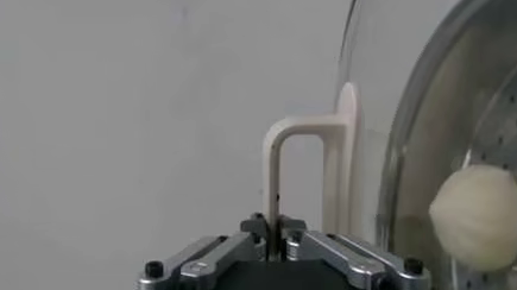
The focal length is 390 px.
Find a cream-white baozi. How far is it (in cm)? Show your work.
Location: (478, 208)
Edge pixels: (462, 170), (500, 267)
Size in pixels = sqrt((500 - 462)**2 + (267 - 170)**2) = 104 px
True size ~ 7.2 cm
Depth = focal length * true size / size in pixels = 390 * 7.2 / 104 = 27.0 cm
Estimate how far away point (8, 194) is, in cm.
57.0
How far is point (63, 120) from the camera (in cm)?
55.3
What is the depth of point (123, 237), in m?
0.572
